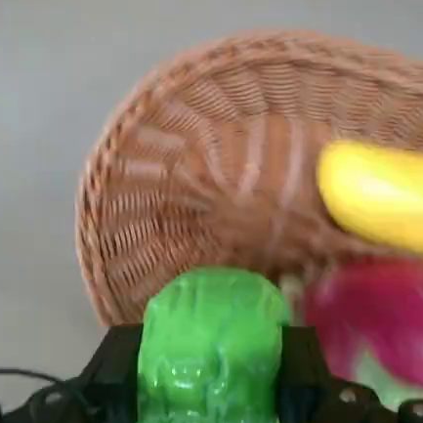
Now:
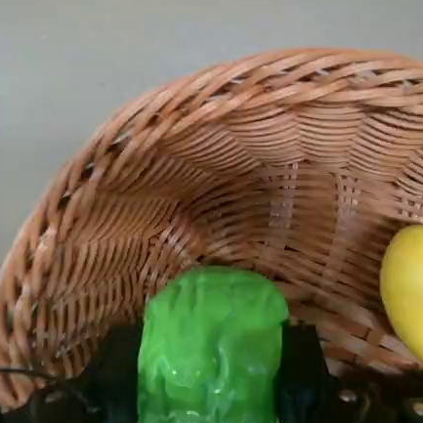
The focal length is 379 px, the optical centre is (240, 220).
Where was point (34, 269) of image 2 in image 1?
[100, 170]
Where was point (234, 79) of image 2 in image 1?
[215, 49]
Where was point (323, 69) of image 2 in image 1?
[267, 41]
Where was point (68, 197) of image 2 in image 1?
[121, 124]
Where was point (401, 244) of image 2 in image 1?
[327, 152]
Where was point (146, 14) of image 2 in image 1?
[160, 19]
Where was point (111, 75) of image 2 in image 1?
[138, 61]
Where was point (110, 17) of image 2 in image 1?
[136, 22]
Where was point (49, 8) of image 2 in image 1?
[95, 18]
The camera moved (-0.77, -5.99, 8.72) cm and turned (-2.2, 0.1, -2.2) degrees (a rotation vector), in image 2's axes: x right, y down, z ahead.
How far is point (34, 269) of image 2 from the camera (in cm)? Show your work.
Match in image 1: (100, 170)
Lens distortion: small
Corrected for the turn = (100, 170) rotated by (2.2, -0.1, 2.2) degrees = (101, 150)
Disparity in y = 150 - 269 = -119 px
Pixels from centre = 150 - 220 = -70 px
Depth = (focal length * move down - pixels from centre * move ahead) / disparity = (379 * (-5.99) - (-70) * 8.72) / (-119) = (-2270.21 - (-610.4)) / (-119) = -1659.81 / (-119) = 13.9 cm
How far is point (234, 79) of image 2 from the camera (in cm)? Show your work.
Match in image 1: (215, 49)
Lens distortion: small
Corrected for the turn = (215, 49) rotated by (2.2, -0.1, 2.2) degrees = (221, 30)
Disparity in y = 30 - 79 = -49 px
Pixels from centre = 30 - 220 = -190 px
Depth = (focal length * move down - pixels from centre * move ahead) / disparity = (379 * (-5.99) - (-190) * 8.72) / (-49) = (-2270.21 - (-1656.8)) / (-49) = -613.41 / (-49) = 12.5 cm
